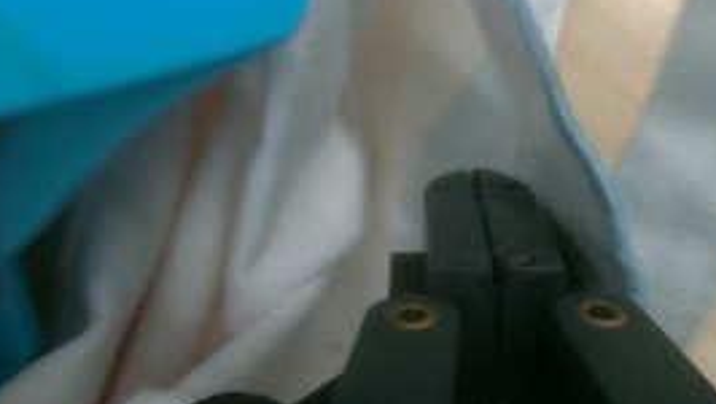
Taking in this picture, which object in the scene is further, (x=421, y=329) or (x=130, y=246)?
(x=130, y=246)

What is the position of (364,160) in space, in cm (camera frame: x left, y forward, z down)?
(-0.2, 11.6, -0.8)

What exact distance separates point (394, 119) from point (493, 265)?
5.6 cm

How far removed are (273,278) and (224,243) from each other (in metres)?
0.011

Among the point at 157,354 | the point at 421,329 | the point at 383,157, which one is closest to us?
the point at 421,329

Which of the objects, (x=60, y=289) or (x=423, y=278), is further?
(x=60, y=289)

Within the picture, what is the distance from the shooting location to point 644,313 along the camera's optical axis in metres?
0.066

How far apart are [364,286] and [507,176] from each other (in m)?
0.032

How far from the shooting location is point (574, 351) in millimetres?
61

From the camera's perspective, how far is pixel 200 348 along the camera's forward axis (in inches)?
3.95

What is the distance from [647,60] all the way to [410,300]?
0.115 metres

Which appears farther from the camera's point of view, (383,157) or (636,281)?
(383,157)

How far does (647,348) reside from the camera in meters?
0.060

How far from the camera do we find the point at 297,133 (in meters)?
0.107

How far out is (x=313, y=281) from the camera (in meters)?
0.102

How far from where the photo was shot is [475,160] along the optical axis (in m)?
0.111

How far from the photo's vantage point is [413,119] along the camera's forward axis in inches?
4.85

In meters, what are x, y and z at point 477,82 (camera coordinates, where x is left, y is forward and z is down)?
(-0.025, 0.121, -0.025)

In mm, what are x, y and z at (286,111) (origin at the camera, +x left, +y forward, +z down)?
(12, 105, -16)

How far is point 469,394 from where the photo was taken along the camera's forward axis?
7.3cm

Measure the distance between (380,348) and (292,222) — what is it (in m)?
0.046

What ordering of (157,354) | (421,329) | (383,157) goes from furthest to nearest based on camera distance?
(383,157)
(157,354)
(421,329)
